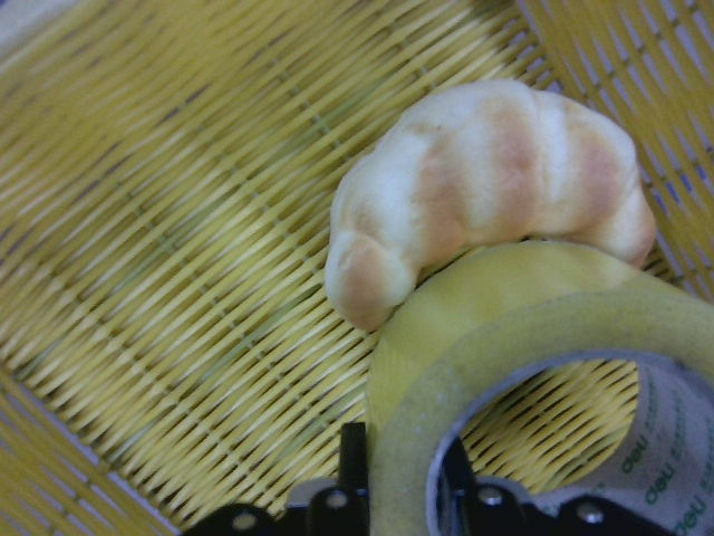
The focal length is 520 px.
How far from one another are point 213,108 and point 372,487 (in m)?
0.124

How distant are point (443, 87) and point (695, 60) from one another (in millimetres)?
74

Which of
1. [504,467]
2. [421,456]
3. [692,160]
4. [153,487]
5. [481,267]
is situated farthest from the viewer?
[504,467]

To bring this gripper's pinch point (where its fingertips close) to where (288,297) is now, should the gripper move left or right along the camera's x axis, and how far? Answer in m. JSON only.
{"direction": "left", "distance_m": 0.037}

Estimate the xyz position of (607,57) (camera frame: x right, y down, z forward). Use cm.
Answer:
(8.0, -6.8, 16.7)

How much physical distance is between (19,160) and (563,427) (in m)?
0.217

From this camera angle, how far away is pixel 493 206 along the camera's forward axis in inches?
5.86

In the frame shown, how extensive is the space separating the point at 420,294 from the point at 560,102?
0.070 m

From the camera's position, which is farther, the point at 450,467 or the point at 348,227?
the point at 348,227

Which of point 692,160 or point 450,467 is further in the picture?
point 692,160

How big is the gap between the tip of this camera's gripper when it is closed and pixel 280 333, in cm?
6.0

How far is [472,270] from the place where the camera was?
14.7 centimetres

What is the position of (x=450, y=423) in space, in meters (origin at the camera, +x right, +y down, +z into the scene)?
(0.021, 0.036, 0.121)

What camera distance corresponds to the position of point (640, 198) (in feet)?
0.544

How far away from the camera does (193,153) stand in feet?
0.558

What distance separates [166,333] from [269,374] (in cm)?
3.9

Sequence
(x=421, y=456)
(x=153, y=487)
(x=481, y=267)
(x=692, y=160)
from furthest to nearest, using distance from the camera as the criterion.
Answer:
1. (x=153, y=487)
2. (x=692, y=160)
3. (x=481, y=267)
4. (x=421, y=456)

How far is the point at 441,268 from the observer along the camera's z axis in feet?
0.536

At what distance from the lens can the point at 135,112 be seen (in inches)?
6.20

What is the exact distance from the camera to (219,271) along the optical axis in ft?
0.587

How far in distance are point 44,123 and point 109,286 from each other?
0.189 feet

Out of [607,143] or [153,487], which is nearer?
[607,143]

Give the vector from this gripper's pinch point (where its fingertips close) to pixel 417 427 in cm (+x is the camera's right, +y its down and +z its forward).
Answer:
(0.2, -2.0, -3.7)

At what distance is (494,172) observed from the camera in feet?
0.475

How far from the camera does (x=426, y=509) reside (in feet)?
0.414

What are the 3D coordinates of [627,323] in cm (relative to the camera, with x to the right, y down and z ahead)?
(5.9, 1.2, 11.4)

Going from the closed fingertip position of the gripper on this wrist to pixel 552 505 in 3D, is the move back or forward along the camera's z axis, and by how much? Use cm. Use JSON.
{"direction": "forward", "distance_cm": 2.0}
